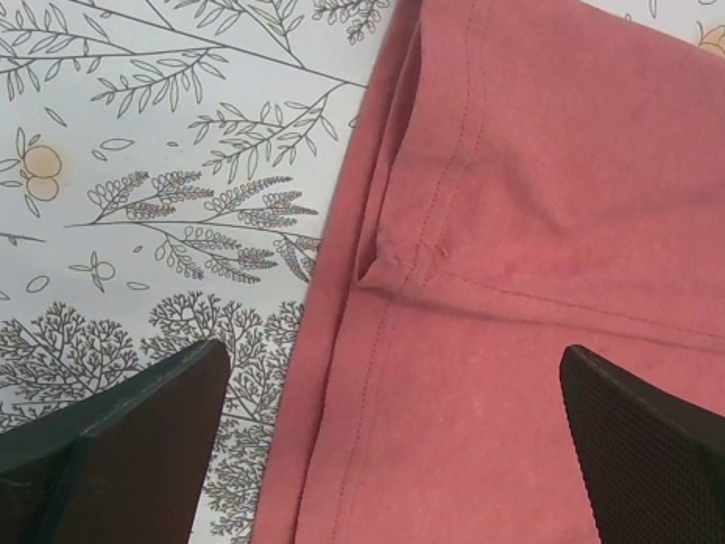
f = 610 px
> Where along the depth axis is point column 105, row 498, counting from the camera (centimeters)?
That's 9.1 cm.
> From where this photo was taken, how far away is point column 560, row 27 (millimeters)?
Looks like 201 mm.
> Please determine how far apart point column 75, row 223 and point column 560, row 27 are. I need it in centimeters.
~16.8 cm
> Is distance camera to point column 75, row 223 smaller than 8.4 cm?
no
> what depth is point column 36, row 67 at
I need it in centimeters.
18.3 cm.
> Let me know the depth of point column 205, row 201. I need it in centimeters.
Roughly 19.8 cm from the viewpoint.
